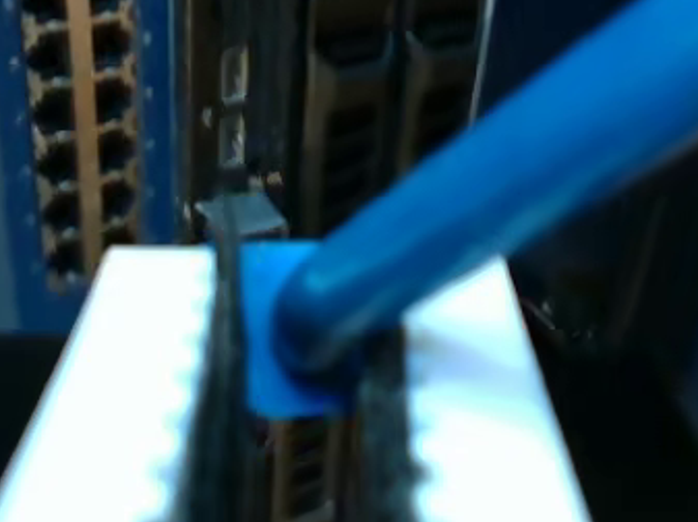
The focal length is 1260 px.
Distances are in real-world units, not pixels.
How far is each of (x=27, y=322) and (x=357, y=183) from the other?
0.311 ft

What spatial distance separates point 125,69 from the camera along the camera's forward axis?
11.73 inches

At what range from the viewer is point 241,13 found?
299 mm

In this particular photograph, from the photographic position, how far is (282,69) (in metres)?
0.31

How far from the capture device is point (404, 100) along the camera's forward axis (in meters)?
0.33

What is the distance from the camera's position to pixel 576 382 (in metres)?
0.09

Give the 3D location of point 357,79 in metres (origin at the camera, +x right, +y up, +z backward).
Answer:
(0.002, 0.046, -0.321)

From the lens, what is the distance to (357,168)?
340 mm

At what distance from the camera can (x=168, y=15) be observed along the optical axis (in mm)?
294

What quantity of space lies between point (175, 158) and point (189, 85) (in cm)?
2.2

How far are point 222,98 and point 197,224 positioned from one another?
36 mm

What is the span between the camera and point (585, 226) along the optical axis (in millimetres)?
519

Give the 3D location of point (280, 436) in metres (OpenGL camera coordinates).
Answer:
(-0.021, -0.054, -0.386)

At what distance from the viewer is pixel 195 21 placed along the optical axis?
0.30 metres

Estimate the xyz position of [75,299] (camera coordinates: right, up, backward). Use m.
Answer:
(-0.072, -0.010, -0.331)
